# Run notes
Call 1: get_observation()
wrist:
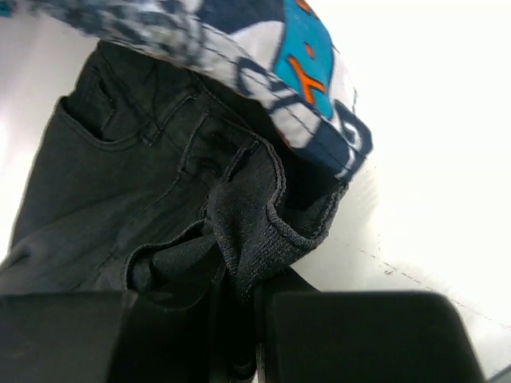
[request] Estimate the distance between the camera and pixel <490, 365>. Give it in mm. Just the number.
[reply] 188
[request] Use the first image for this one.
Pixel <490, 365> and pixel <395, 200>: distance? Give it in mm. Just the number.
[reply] 113
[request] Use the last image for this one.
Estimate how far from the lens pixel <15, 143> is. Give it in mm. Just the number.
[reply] 348
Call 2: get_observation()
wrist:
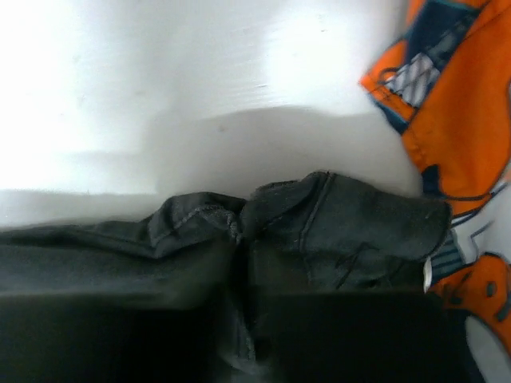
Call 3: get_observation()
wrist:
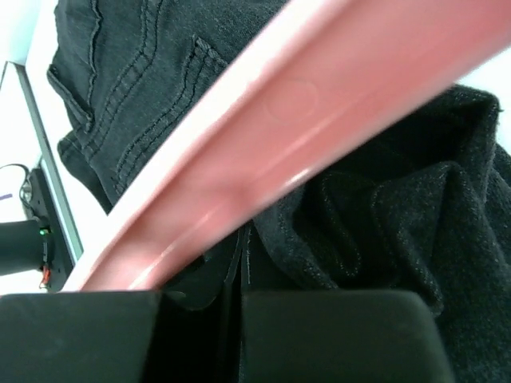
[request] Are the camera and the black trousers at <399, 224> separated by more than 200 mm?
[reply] No.
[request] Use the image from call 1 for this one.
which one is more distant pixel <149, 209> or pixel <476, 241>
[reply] pixel <149, 209>
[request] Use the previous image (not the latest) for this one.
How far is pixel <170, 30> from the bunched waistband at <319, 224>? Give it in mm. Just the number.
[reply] 125
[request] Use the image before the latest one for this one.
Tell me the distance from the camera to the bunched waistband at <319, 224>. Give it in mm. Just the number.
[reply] 162
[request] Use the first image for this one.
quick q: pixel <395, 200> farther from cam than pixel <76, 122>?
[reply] No.
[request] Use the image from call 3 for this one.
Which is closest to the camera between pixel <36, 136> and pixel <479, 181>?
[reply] pixel <479, 181>
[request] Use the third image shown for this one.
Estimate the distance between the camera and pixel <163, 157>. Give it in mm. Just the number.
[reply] 74
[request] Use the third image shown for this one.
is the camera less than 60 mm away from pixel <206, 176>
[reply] No.
